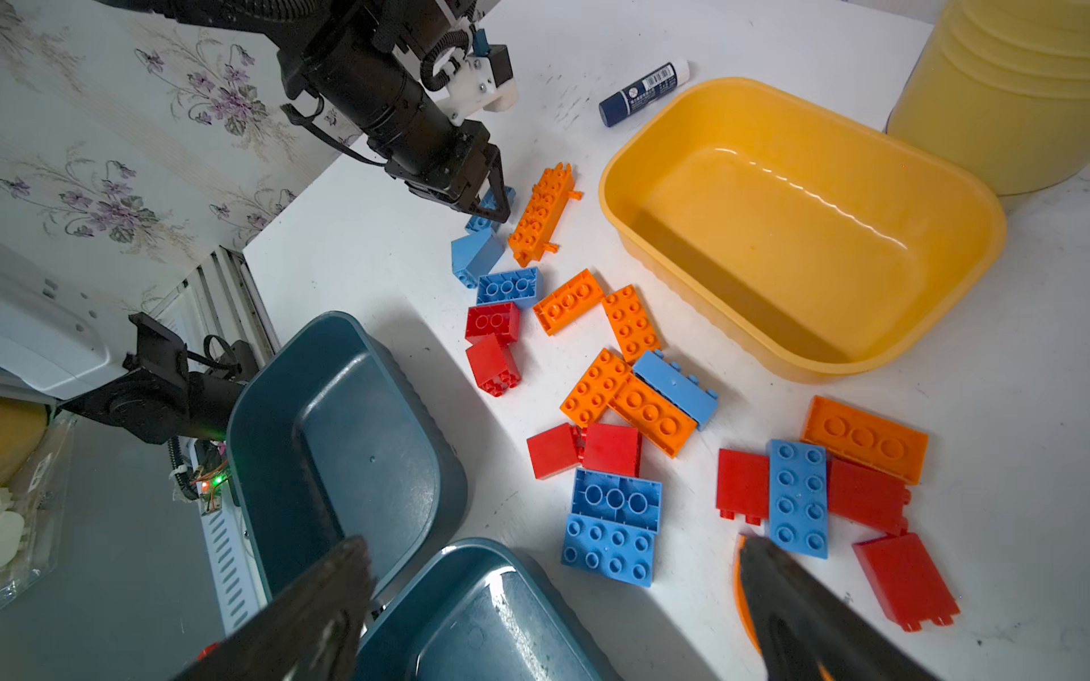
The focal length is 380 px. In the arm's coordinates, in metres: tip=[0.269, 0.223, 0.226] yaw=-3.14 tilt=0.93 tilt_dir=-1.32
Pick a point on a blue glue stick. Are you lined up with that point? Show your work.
Blue glue stick: pixel (643, 91)
Where the gripper would land, going straight down: (635, 531)
Offset right in the image ≈ 0.048 m
Offset up in the image ≈ 0.401 m
Image right, in the arm's axes = (cos(yaw), sin(yaw)) = (cos(-3.14), sin(-3.14)) = (-1.000, -0.002)
Image up, in the arm's axes = (-sin(yaw), cos(yaw)) = (0.002, -1.000)
Move = offset right × image right + offset up × image up = 0.048 × (-1.000, -0.002) + 0.401 × (0.002, -1.000) = (-0.047, -0.401) m
New position = tip + move = (0.269, 0.223) + (-0.047, -0.401) = (0.222, -0.178) m
Distance to move = √((-0.047)² + (-0.401)²) = 0.404 m
Lined up (within 0.02 m)? 0.404 ≥ 0.02, so no
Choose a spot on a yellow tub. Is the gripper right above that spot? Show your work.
Yellow tub: pixel (796, 236)
Where the gripper would land, going straight down: (635, 531)
Offset right in the image ≈ 0.151 m
Offset up in the image ≈ 0.208 m
Image right, in the arm's axes = (cos(yaw), sin(yaw)) = (cos(-3.14), sin(-3.14)) = (-1.000, -0.002)
Image up, in the arm's axes = (-sin(yaw), cos(yaw)) = (0.002, -1.000)
Move = offset right × image right + offset up × image up = 0.151 × (-1.000, -0.002) + 0.208 × (0.002, -1.000) = (-0.151, -0.208) m
New position = tip + move = (0.269, 0.223) + (-0.151, -0.208) = (0.118, 0.015) m
Distance to move = √((-0.151)² + (-0.208)²) = 0.257 m
Lined up (within 0.02 m)? 0.257 ≥ 0.02, so no
